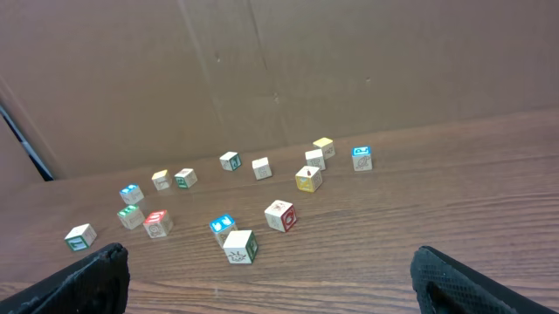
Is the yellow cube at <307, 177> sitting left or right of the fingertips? My answer: right.
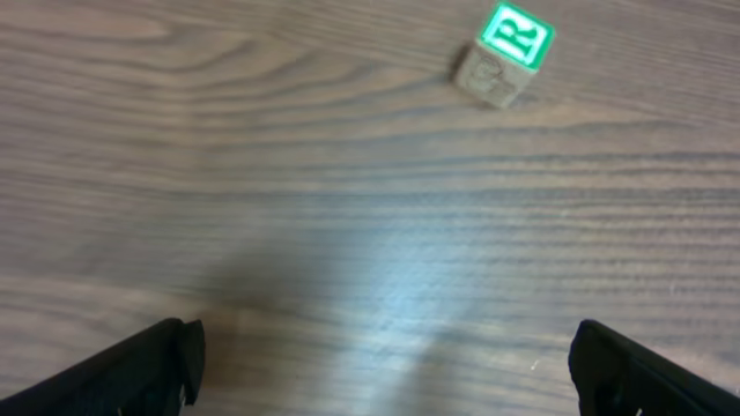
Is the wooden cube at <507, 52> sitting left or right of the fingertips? My answer: right.
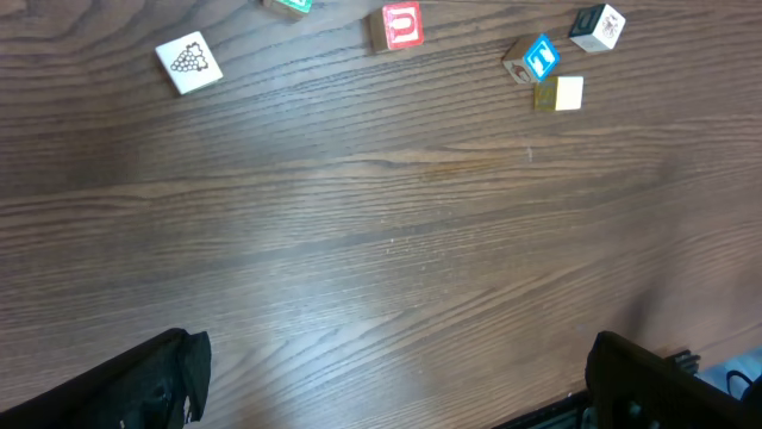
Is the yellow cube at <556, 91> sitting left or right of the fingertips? My answer: right.
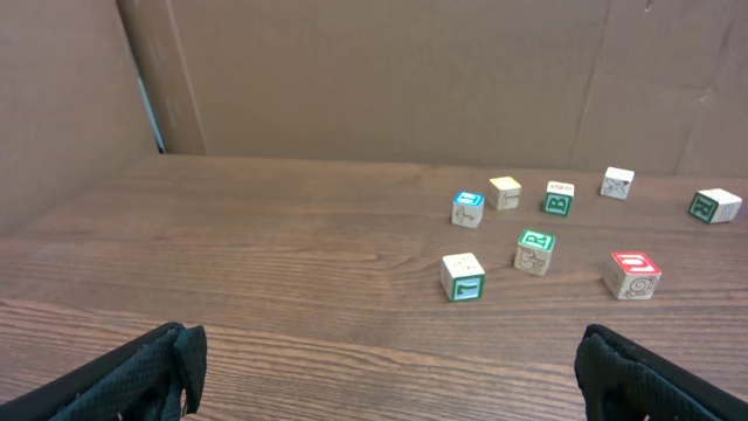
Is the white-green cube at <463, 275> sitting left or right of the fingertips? My answer: right.
